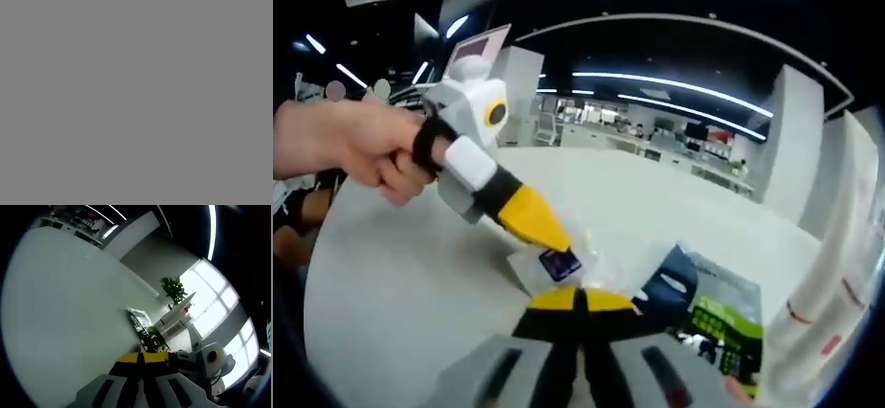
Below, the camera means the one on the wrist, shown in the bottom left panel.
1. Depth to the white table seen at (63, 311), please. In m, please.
0.092 m
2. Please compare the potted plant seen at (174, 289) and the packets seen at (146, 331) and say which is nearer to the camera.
The packets
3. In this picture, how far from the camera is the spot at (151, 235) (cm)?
273.7 cm
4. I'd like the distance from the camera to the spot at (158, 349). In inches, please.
8.2 in
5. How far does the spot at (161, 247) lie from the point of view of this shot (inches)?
99.6 in
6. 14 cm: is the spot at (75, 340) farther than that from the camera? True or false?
False
